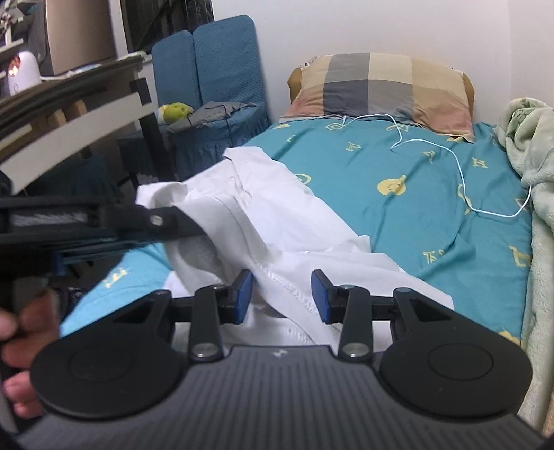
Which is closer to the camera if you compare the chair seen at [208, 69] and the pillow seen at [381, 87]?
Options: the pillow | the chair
the pillow
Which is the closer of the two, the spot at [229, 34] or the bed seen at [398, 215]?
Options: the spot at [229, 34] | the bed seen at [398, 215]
the bed seen at [398, 215]
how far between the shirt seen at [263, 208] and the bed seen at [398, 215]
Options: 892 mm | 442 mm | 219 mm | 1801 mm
219 mm
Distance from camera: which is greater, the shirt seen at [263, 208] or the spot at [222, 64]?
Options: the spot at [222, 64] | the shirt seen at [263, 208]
the spot at [222, 64]
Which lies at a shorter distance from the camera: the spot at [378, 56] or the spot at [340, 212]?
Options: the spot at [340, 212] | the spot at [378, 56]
the spot at [340, 212]
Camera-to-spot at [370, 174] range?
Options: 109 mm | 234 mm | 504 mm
504 mm
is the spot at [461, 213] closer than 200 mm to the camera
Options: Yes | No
No
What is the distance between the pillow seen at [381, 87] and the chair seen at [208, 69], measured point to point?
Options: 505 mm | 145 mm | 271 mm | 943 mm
943 mm
